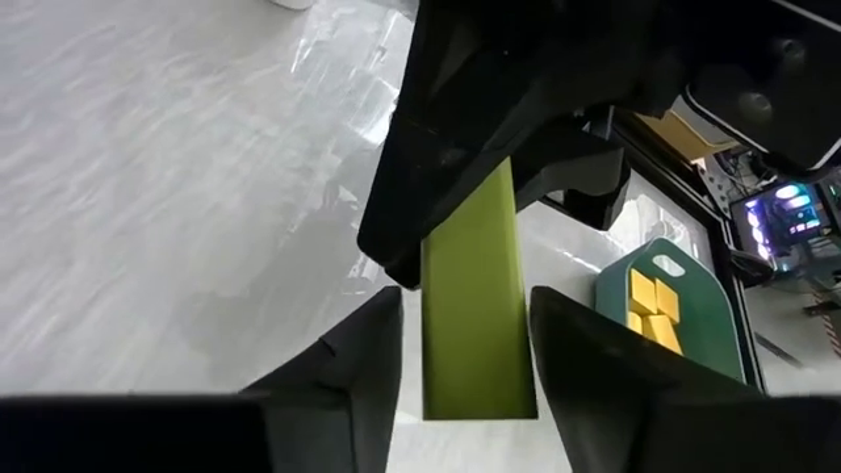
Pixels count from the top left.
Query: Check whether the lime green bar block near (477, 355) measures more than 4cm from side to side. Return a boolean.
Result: false
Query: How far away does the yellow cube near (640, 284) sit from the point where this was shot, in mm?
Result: Close to 349mm.
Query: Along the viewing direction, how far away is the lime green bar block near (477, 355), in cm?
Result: Roughly 9.3cm.
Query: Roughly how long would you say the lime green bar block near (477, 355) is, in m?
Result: I'd say 0.048m.
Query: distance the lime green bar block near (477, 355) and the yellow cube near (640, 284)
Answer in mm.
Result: The distance is about 308mm.
